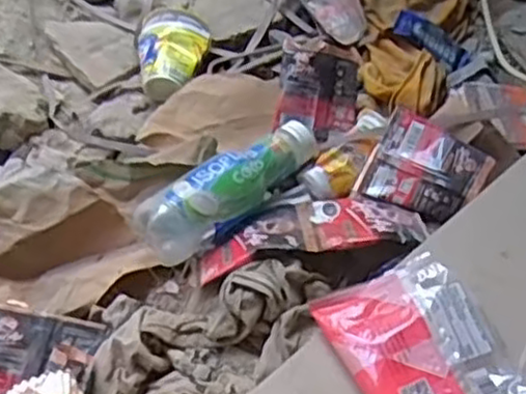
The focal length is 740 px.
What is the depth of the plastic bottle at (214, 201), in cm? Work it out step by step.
Edge pixels: (146, 244), (313, 132)
Physical size ≈ 18.1 cm
Apparent size = sqrt((313 - 146)^2 + (244 - 132)^2) = 201 px
Distance = focal length * physical size / apparent size = 740 * 18.1 / 201 = 66.6 cm
